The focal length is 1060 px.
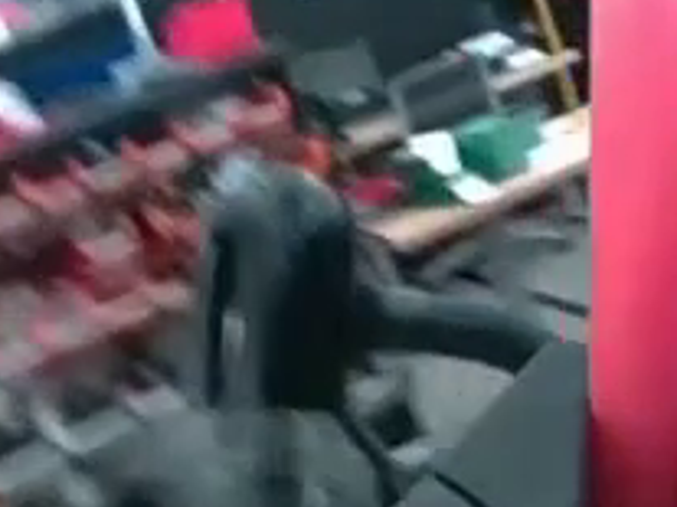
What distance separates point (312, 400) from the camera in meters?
0.34

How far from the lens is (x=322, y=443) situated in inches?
13.25

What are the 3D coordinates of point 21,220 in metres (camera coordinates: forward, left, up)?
(2.086, 0.574, 0.064)

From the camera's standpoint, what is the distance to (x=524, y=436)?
8.0 centimetres

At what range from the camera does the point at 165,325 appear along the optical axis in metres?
2.17

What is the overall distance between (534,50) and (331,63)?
36.67 inches

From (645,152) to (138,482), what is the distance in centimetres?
28.5

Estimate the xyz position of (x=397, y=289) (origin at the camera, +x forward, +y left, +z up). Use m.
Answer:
(0.363, -0.021, -0.012)

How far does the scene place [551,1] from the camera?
4.83m

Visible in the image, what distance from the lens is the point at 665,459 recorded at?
82mm

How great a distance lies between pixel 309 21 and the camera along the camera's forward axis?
15.707 ft

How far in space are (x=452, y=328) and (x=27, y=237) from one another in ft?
6.11

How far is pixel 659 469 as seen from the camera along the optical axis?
8.2cm

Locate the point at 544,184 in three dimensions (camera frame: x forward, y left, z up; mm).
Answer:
(2193, -438, 145)

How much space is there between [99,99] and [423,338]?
6.263 ft

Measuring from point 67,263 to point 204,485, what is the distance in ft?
6.31

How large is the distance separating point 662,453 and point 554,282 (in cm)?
385.9

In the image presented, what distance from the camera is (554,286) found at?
3.82 meters
